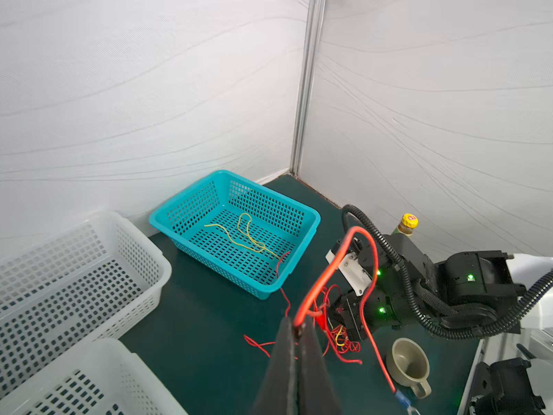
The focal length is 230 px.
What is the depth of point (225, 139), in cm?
67.4
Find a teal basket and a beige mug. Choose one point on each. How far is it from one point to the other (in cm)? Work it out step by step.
Teal basket: at (222, 196), depth ≈ 72.8 cm
Beige mug: at (406, 359), depth ≈ 45.5 cm
Gap across the image ≈ 53.6 cm
Depth gap = 72.8 − 45.5 = 27.3 cm
Total distance = √(gap across the image² + depth gap²) = √(53.6² + 27.3²) = 60.2 cm
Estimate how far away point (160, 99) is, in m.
0.500
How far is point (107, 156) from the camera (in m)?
0.484
